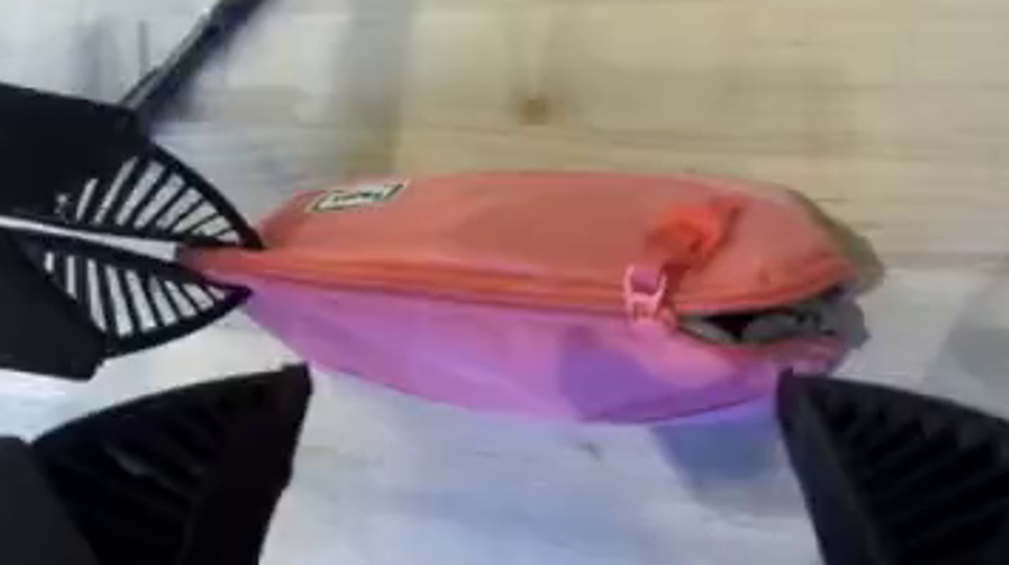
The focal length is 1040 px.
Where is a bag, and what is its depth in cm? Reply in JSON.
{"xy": [561, 296], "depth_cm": 30.0}
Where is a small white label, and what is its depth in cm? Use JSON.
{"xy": [365, 197], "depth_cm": 37.4}
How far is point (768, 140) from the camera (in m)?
0.36
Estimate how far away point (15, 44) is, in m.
0.51
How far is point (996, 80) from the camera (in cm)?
33.4
